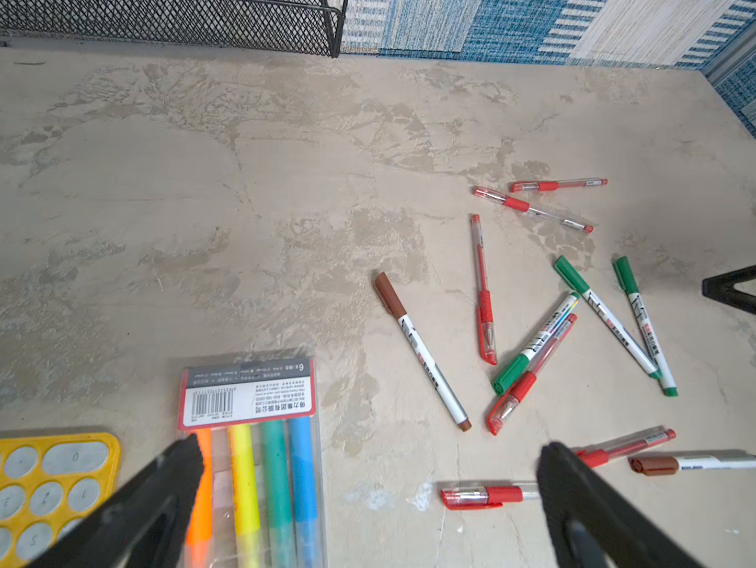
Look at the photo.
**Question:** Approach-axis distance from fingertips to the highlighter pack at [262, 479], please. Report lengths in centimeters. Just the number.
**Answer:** 8.9

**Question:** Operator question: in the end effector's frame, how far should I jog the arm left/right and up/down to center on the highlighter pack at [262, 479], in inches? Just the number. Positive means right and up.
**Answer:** -2.9, -5.6

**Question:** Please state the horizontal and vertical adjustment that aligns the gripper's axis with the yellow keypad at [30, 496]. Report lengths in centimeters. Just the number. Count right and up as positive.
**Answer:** -20.1, -12.0

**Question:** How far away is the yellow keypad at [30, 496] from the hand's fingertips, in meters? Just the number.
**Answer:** 0.243

